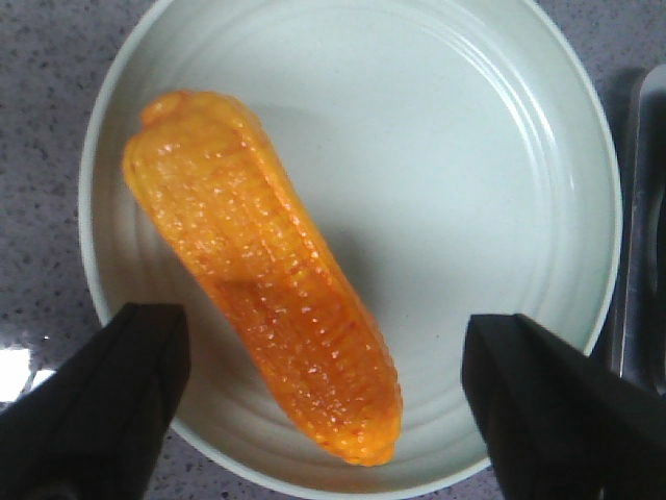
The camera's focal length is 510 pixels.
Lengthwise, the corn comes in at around 12.9 cm.
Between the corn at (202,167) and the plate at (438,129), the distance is 11.0 cm.
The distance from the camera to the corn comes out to 13.9 cm.
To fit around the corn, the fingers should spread 3.6 cm.
